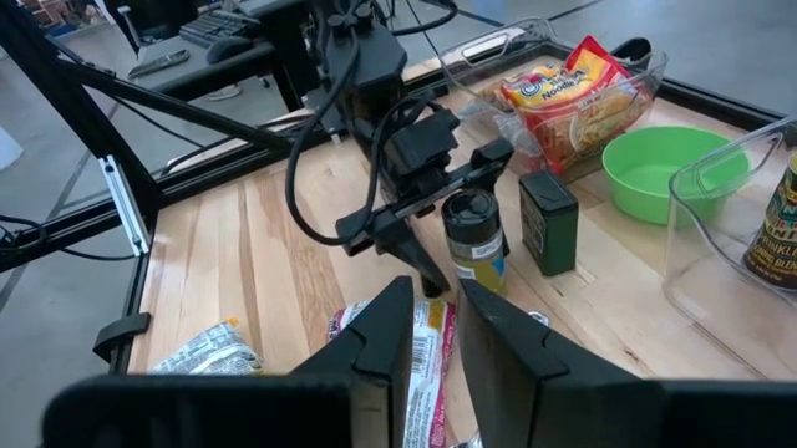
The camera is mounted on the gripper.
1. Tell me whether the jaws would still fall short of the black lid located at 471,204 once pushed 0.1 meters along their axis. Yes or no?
Yes
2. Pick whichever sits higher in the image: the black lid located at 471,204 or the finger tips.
The black lid located at 471,204
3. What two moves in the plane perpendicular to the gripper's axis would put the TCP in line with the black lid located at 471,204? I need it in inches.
1.7 right / 1.5 down
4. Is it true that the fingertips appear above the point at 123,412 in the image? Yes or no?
Yes
